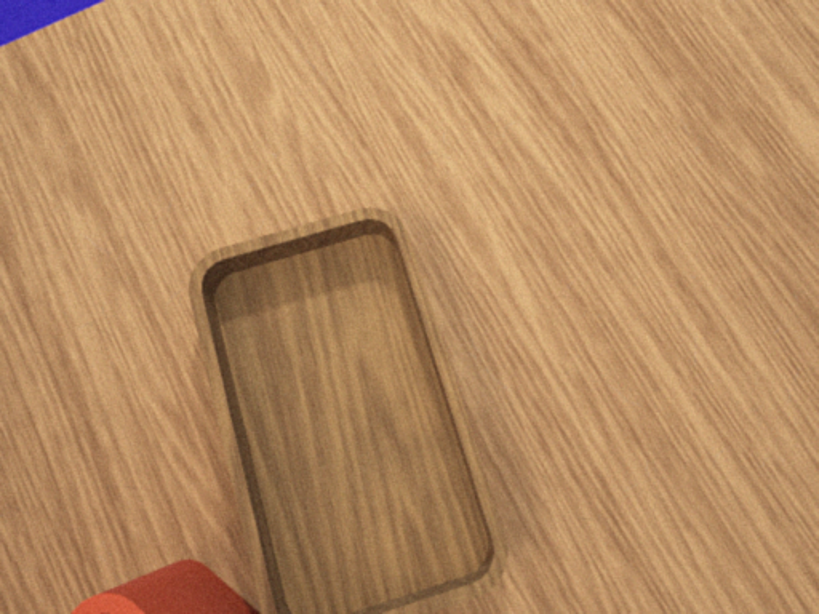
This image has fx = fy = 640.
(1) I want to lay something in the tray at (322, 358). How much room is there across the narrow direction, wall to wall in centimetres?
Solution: 10.1 cm
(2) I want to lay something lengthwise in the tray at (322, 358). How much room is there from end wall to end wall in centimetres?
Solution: 18.0 cm
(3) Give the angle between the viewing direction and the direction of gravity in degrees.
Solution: 14 degrees
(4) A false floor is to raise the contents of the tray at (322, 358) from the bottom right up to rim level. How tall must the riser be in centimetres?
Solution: 2.3 cm
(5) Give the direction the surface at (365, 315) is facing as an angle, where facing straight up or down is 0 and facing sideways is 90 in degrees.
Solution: 0 degrees
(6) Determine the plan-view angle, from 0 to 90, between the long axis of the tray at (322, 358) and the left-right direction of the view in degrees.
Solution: 73 degrees
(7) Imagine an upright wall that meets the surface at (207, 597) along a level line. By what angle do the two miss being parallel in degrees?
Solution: 0 degrees
